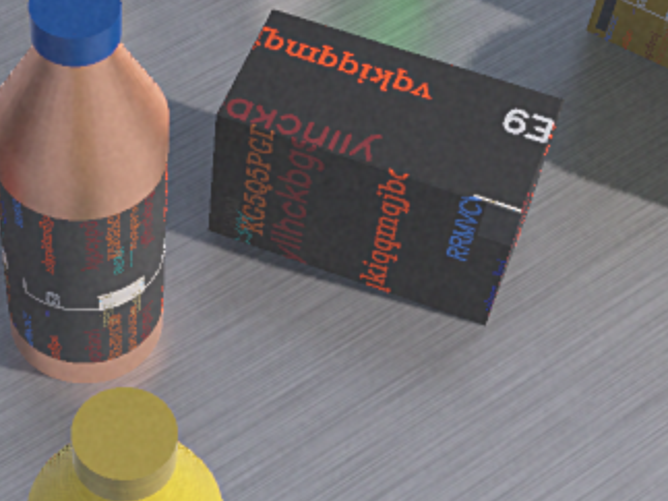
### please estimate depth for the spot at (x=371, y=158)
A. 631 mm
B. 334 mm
A. 631 mm

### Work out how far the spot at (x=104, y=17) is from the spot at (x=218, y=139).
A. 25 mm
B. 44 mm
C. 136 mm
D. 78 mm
C. 136 mm

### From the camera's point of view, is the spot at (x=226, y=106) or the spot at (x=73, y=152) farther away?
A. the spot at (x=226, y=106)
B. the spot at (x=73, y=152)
A. the spot at (x=226, y=106)

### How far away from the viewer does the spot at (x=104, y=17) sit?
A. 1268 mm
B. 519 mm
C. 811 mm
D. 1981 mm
B. 519 mm

